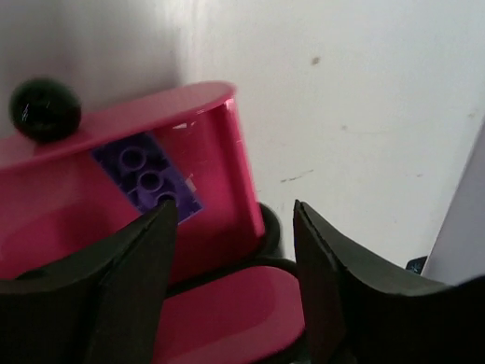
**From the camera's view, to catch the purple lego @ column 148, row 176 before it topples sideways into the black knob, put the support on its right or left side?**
Left.

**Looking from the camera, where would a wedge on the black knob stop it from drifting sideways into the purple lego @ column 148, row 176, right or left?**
Right.

